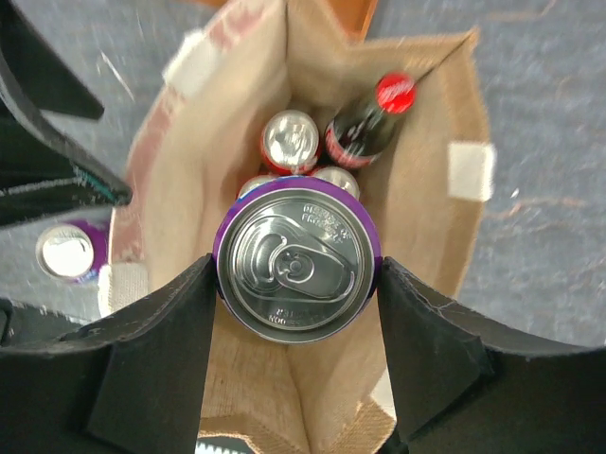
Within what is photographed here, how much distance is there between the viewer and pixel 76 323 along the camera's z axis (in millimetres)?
467

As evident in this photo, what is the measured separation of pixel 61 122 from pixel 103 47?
109 millimetres

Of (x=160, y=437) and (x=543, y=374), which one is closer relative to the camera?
(x=543, y=374)

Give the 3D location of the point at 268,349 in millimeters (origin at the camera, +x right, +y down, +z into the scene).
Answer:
(-40, 142, 433)

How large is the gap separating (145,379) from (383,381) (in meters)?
0.22

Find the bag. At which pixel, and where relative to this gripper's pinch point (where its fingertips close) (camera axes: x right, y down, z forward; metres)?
[426,202], offset (0.098, -0.037, 0.138)

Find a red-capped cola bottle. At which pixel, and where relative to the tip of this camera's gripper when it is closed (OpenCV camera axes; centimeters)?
(374, 128), offset (5.7, -9.4, 13.4)

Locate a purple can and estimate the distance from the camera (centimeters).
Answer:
[297, 264], 13.6 centimeters

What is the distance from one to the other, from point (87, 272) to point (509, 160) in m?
0.53

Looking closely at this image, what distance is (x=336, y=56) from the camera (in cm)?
26.2

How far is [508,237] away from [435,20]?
30.5cm

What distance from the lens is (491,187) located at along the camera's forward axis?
1.612ft

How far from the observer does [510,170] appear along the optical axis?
1.615ft

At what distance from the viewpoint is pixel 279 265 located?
136 millimetres

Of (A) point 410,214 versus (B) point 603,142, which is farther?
(B) point 603,142

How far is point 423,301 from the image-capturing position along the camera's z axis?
0.10m

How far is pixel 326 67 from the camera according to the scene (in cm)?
29.8

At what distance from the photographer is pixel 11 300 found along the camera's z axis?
463 mm

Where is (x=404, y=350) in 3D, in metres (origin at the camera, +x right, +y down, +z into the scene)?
(0.030, 0.036, 0.109)

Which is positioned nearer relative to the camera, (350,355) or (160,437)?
(160,437)
